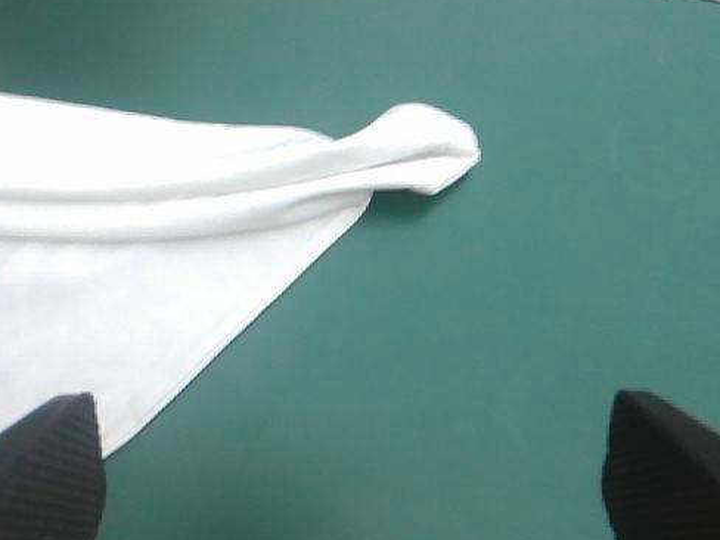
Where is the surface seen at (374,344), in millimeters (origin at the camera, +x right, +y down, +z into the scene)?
(7, 39, 385)

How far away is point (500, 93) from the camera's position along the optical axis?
0.445 metres

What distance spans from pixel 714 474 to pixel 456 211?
32.7cm

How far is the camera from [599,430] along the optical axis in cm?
39.2

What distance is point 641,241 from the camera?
0.428 metres

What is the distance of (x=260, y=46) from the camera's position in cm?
42.8

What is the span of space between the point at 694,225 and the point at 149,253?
0.313 m

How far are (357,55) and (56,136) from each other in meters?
0.178

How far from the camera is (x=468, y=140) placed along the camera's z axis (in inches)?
16.64

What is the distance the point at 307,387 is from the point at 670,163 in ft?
0.850

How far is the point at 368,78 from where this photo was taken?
433mm

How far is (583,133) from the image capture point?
1.459 ft

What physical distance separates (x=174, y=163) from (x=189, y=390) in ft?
0.402

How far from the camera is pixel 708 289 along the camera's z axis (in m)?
0.426

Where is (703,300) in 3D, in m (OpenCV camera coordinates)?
(0.195, 0.017, 0.423)

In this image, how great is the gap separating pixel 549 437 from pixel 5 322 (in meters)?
0.281

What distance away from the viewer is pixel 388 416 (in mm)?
376

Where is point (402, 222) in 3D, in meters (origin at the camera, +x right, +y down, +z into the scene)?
(0.023, -0.027, 0.407)
